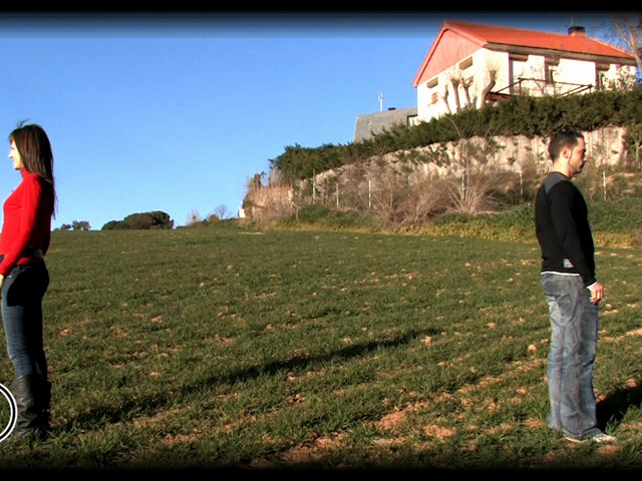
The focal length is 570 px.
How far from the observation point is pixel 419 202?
22493mm

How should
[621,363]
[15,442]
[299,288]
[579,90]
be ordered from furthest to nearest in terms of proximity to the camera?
[579,90] > [299,288] > [621,363] > [15,442]

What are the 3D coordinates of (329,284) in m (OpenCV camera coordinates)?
(0.16, 0.84, 10.85)

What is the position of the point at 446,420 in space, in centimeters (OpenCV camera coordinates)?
(90, 129, 408)

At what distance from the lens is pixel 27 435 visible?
353 cm

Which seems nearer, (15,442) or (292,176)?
(15,442)

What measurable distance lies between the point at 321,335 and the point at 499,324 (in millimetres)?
2413

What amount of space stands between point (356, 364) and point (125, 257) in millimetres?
10849

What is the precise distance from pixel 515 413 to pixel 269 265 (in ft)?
30.5

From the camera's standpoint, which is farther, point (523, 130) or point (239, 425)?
point (523, 130)

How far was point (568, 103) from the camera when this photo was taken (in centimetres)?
2230

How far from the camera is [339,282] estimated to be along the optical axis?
36.5 feet

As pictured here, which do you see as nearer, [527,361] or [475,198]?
[527,361]

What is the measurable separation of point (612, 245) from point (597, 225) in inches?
35.2

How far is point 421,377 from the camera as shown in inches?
198

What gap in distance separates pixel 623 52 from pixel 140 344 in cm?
2968

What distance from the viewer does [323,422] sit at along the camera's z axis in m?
3.98

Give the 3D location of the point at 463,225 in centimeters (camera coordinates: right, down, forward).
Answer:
(522, -53, 2093)

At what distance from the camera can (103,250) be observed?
54.3 ft

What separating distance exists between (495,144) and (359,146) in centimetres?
749

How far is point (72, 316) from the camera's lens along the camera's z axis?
7.84m

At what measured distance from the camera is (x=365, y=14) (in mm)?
3036

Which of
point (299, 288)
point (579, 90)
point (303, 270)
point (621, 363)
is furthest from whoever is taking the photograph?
point (579, 90)
